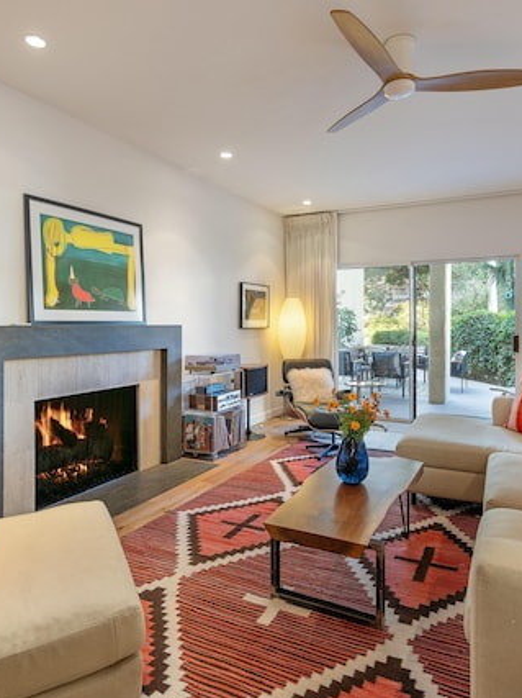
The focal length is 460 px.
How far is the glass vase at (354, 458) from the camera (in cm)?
249.4
